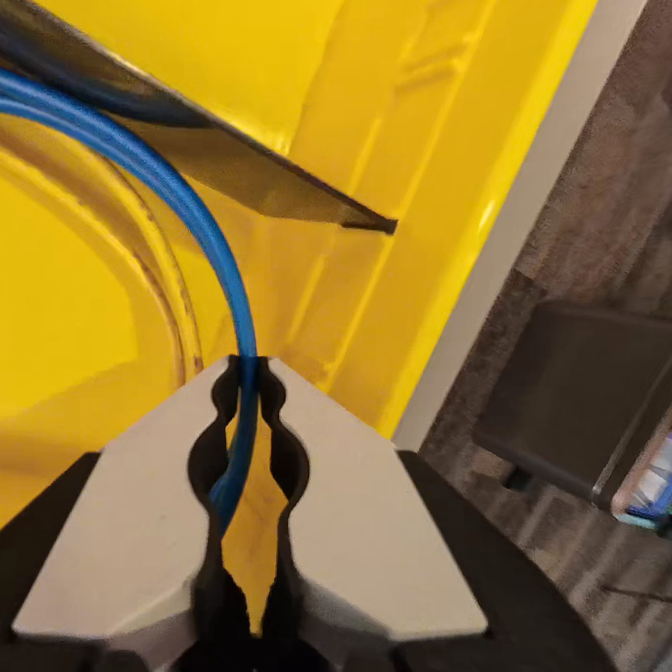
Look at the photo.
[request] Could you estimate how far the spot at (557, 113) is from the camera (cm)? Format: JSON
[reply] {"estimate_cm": 28.0}
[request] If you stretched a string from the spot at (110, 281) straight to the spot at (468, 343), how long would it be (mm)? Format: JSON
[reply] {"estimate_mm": 194}
